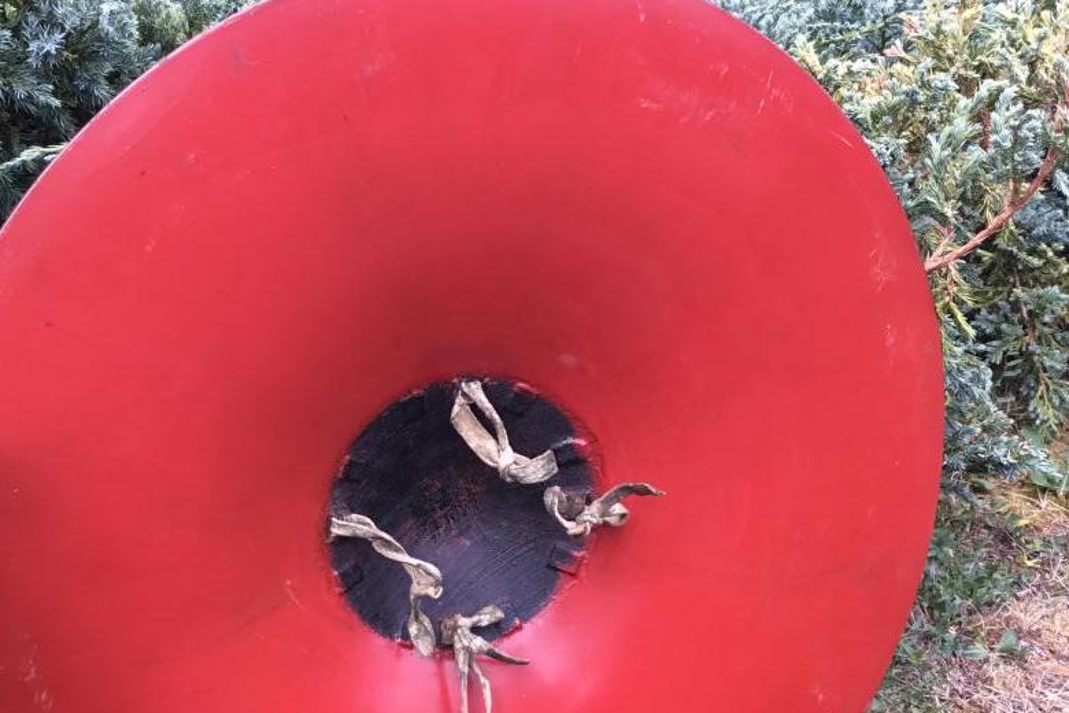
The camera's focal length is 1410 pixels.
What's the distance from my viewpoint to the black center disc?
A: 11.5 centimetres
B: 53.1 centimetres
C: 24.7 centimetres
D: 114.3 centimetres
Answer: D
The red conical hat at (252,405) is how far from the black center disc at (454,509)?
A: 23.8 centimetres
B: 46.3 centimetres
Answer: A
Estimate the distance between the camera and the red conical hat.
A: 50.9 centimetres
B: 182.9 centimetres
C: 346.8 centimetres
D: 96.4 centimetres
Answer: D
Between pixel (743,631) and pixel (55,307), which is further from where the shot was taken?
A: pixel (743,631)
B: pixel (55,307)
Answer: A
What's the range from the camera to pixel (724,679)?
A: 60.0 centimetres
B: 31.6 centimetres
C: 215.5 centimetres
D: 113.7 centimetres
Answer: D
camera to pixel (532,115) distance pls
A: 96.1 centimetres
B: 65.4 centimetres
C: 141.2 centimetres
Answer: A
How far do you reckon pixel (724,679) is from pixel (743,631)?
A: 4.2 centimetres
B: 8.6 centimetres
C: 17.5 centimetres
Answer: A
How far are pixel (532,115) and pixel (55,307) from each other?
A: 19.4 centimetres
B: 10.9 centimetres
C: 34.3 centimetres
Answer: C
